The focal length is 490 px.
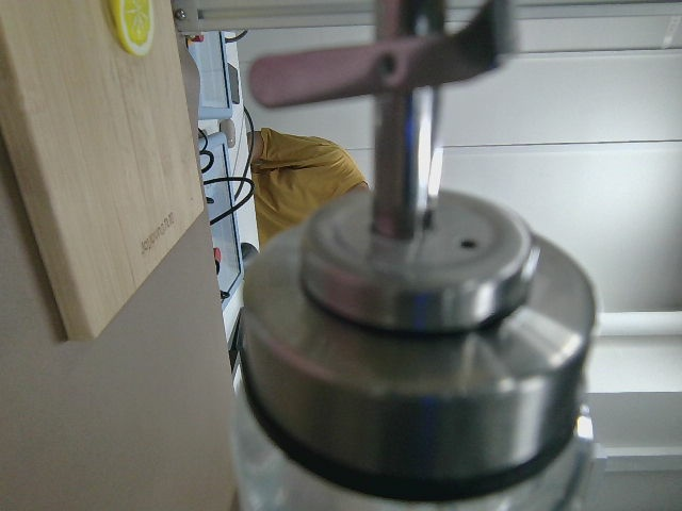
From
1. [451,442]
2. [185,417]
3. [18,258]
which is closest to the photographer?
[451,442]

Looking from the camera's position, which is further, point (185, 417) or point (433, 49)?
point (185, 417)

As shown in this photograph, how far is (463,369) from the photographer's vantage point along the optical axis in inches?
5.40

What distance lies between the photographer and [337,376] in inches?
5.50

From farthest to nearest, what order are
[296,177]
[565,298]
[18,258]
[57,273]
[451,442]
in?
[296,177] > [57,273] > [18,258] > [565,298] > [451,442]

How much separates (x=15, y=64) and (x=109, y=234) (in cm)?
11.7

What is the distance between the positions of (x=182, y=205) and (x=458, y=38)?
0.384m

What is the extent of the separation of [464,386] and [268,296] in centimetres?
7.1

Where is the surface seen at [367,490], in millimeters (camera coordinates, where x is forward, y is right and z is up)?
(145, 7, -69)

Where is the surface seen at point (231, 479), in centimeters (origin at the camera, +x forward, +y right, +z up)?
(66.8, -15.0, -30.6)

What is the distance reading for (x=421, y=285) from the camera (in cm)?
14.2

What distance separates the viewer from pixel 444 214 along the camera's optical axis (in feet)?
0.574

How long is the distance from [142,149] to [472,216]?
0.289 meters

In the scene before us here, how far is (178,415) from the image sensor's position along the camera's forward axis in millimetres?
483

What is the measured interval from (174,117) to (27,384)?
0.259 meters

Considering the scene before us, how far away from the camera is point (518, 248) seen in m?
0.155

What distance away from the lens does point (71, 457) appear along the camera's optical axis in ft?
1.002

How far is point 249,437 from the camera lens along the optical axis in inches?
7.32

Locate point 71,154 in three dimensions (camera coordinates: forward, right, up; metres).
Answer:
(0.284, -0.156, 0.057)

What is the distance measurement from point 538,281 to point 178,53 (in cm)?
40.8

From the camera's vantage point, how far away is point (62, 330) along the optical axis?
0.980 feet

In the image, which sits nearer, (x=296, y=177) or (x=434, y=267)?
(x=434, y=267)

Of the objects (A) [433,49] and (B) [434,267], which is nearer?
(A) [433,49]
